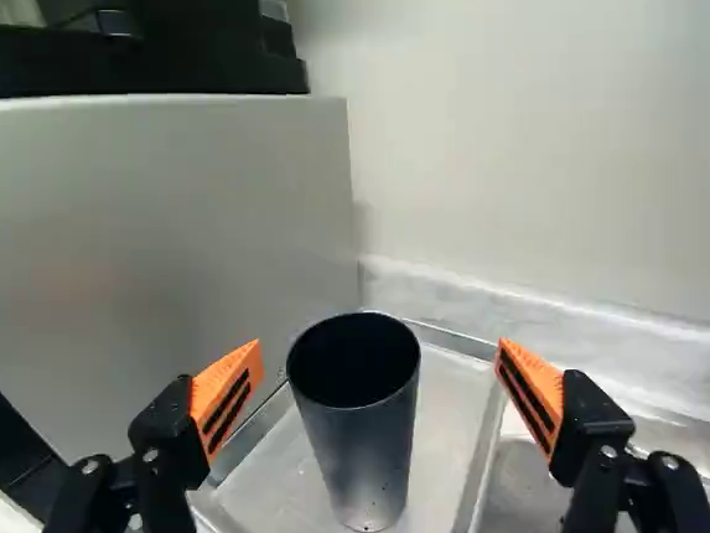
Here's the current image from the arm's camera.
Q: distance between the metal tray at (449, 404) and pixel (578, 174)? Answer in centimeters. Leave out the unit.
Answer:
29.8
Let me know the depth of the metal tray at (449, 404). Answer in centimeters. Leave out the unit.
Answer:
33.6
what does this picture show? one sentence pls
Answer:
An open gripper with orange fingertips faces a tall, dark, open-topped cylinder on a metal tray, with a grey panel to the left and a plain pale wall behind.
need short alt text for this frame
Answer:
A dark cylindrical cup stands on a metal tray between two orange-tipped gripper fingers.
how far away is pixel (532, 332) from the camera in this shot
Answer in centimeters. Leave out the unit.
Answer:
37.9
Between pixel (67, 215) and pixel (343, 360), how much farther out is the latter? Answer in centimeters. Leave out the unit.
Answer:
6.7
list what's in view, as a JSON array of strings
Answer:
["dark cylindrical cup", "metal tray", "two orange-tipped gripper fingers", "grey panel", "black object on top of the panel", "pale wall"]
